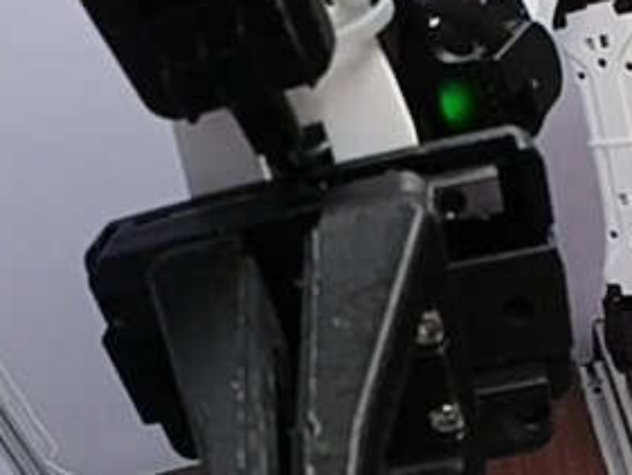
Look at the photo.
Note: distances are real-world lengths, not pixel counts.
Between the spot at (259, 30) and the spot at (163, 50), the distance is 0.6 inches.
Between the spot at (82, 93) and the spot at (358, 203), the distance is 26.7 inches.
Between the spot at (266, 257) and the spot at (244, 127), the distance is 1.0 inches.
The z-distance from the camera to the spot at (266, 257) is 5.6 inches.
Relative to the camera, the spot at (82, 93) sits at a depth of 29.5 inches.
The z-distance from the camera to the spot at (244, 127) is 5.8 inches.
